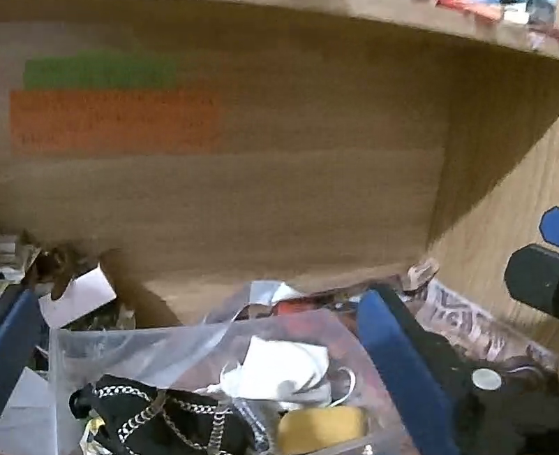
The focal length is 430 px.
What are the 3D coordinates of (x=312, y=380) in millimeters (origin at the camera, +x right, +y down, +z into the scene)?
(30, 122, 327)

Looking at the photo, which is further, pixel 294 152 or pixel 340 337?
pixel 294 152

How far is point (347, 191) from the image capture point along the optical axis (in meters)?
0.515

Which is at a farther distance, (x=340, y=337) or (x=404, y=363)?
(x=340, y=337)

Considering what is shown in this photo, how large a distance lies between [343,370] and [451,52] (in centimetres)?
40.2

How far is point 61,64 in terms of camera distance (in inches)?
13.05

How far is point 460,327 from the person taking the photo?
1.743 ft

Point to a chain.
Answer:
(215, 439)

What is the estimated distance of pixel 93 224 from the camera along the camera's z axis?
0.405 meters

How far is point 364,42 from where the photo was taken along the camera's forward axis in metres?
0.442

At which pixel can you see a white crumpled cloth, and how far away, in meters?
(277, 367), 0.324 meters

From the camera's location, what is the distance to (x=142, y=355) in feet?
1.229

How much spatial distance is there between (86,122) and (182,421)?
0.911 ft

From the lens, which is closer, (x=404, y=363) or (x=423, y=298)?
(x=404, y=363)

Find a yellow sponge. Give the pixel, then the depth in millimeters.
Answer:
[322, 427], 292 millimeters

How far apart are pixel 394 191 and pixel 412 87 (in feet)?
0.443

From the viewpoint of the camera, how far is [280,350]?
0.333 metres

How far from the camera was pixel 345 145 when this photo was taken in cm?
48.7

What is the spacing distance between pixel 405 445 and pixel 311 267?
259 mm

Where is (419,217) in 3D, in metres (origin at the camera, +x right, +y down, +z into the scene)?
(0.197, -0.010, 0.580)
